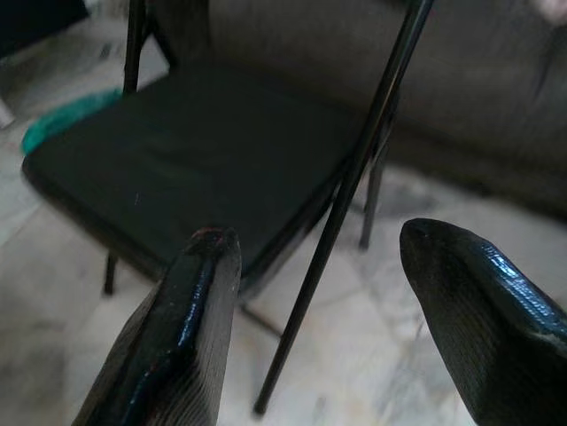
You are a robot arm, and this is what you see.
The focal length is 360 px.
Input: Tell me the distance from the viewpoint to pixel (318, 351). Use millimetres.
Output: about 738 mm
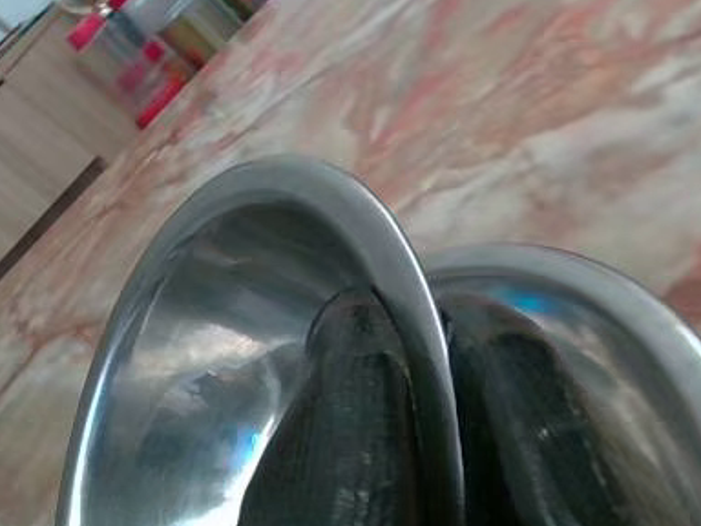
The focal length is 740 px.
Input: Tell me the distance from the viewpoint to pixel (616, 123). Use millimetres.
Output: about 266 mm
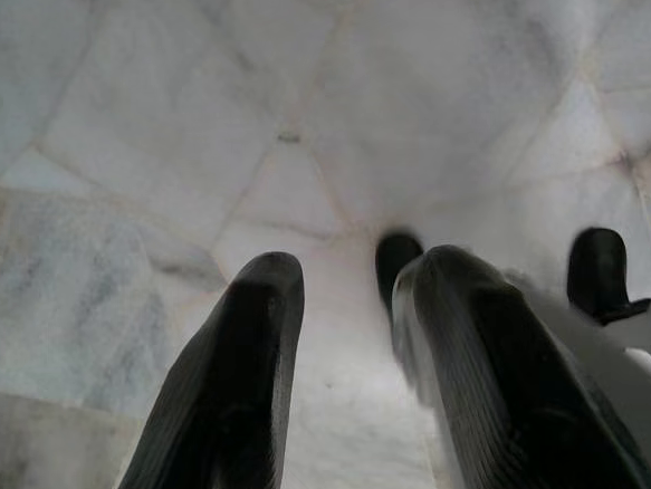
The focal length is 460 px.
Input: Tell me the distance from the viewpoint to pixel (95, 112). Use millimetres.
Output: about 690 mm
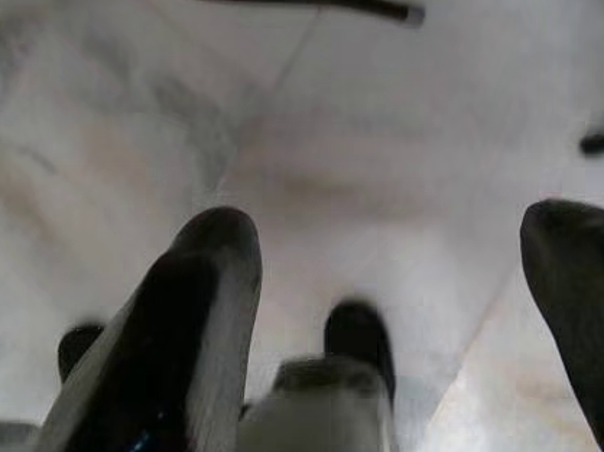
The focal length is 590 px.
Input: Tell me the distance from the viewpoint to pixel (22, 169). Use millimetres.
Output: about 704 mm
